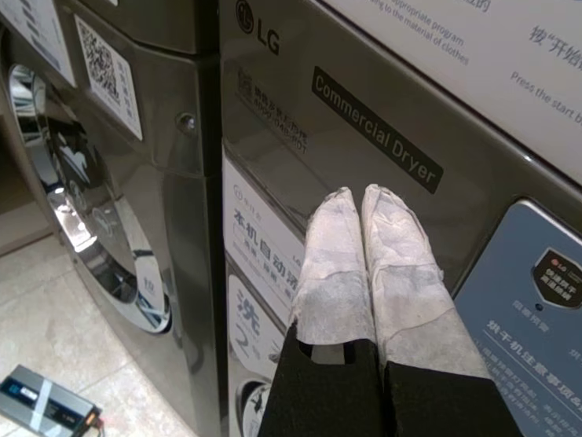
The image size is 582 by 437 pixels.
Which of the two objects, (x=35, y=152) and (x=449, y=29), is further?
(x=35, y=152)

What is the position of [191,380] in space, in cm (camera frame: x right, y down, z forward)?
(-17.5, 28.2, 90.7)

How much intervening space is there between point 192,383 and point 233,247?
581 mm

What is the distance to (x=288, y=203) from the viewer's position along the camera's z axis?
0.302m

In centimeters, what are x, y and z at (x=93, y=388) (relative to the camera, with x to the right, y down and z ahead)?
(-46.2, 39.7, 122.0)

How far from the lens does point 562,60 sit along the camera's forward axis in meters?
0.134

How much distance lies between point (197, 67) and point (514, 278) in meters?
0.307

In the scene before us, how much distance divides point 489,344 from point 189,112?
32.2cm

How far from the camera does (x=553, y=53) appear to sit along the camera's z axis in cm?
13.6

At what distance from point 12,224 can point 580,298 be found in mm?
1549

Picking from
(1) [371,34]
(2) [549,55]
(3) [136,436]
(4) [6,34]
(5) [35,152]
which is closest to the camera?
(2) [549,55]

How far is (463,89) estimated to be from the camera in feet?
0.539

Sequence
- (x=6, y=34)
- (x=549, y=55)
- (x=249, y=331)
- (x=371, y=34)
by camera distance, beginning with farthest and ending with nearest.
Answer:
(x=6, y=34) → (x=249, y=331) → (x=371, y=34) → (x=549, y=55)

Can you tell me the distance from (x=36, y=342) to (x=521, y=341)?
4.341ft

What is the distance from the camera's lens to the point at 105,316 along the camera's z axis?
4.161 feet

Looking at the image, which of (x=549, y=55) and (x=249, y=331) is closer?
(x=549, y=55)

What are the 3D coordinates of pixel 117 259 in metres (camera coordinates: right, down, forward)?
(-0.290, 0.068, 0.874)

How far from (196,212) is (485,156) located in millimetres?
410

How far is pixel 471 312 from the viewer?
0.689ft

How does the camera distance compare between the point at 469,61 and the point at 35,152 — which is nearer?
the point at 469,61

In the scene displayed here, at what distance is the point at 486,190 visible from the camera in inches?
6.90

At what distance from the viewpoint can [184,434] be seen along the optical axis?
1171 millimetres

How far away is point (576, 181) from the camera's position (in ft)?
0.487
